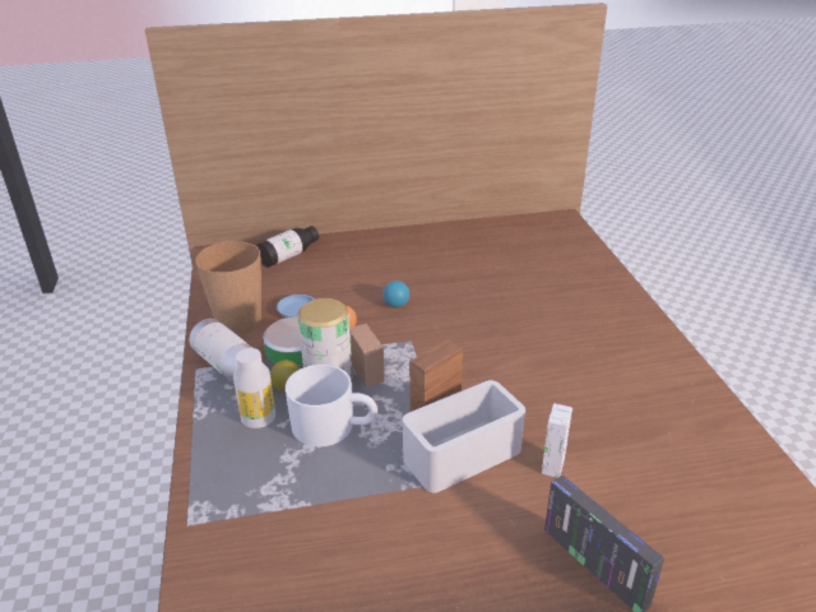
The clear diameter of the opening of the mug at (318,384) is 7.7 cm.
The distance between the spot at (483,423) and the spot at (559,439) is 12.7 cm.
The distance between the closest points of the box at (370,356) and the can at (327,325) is 0.9 cm.
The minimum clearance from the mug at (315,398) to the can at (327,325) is 1.3 cm.
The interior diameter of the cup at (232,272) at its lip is 9.1 cm.
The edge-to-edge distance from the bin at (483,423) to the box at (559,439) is 3.2 cm.
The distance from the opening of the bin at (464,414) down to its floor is 6.0 cm.
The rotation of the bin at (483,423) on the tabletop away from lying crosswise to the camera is 31 deg.
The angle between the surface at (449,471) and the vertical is 0 deg.
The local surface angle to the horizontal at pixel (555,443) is 90 deg.
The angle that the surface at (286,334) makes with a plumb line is 90 deg.
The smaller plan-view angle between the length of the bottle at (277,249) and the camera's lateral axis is 45 deg.
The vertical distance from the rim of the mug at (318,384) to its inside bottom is 6.2 cm.
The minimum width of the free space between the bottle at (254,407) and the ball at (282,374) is 2.1 cm.
